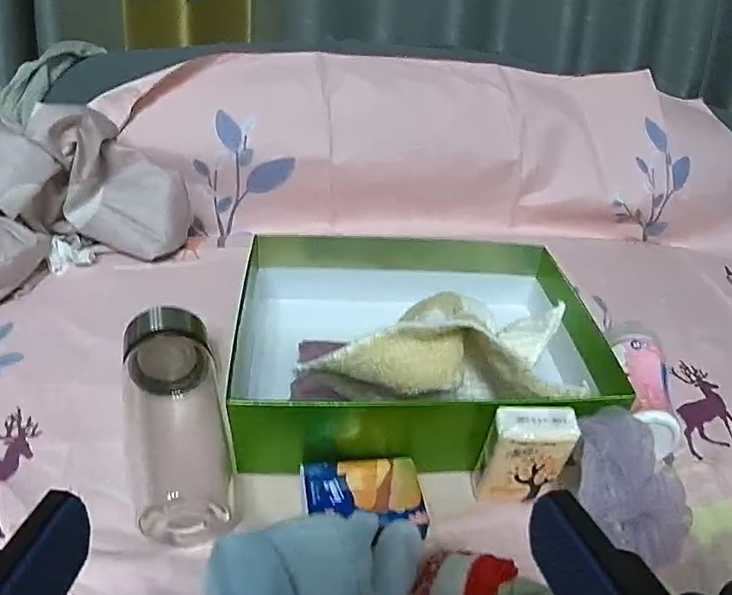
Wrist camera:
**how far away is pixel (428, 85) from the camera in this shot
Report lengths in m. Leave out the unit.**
0.630

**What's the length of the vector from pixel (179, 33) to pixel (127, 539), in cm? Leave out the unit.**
88.5

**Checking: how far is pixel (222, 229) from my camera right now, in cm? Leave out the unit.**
63.4

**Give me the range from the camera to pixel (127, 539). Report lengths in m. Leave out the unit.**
0.273

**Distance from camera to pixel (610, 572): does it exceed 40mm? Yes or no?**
yes

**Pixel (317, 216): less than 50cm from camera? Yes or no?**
no

